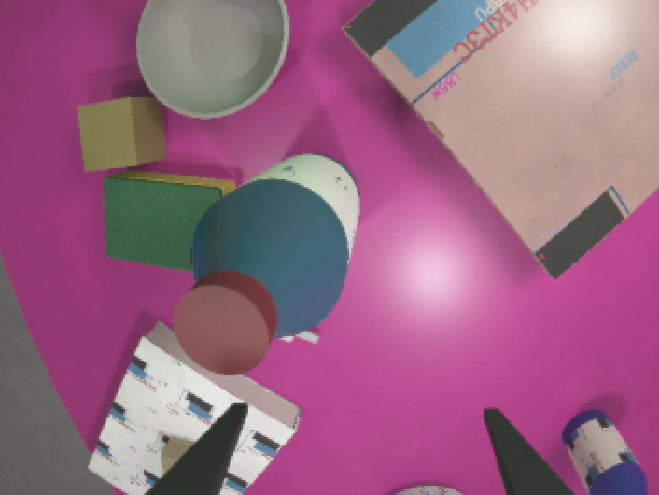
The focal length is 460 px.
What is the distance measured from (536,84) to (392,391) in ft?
0.814

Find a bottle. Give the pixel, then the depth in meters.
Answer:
(275,251), 0.155 meters

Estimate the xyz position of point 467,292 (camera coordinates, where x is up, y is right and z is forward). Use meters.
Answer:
(-0.033, 0.099, 0.318)

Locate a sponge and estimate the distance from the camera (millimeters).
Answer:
[155,215], 291 millimeters

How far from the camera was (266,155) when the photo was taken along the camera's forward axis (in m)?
0.304

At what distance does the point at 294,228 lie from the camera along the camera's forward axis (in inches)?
6.47

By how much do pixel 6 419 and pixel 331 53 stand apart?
2130 millimetres

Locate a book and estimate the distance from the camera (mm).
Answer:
[185, 411], 344 mm

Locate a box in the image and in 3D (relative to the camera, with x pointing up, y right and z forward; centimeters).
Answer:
(570, 49), at (11.9, 14.5, 23.2)

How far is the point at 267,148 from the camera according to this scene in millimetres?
303

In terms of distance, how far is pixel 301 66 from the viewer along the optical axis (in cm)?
28.4

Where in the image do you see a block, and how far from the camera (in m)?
(122, 133), 0.266 m

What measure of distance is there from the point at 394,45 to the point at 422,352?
219 mm

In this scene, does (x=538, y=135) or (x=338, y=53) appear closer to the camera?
(x=538, y=135)

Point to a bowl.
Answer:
[213, 38]

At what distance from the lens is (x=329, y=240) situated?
0.174 m

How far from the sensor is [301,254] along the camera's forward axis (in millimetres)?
161

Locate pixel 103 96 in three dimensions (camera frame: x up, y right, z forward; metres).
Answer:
(0.110, -0.172, 0.304)

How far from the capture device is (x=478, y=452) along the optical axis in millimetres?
363

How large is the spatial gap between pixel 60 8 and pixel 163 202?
189mm

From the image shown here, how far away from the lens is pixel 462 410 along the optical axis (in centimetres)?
35.0
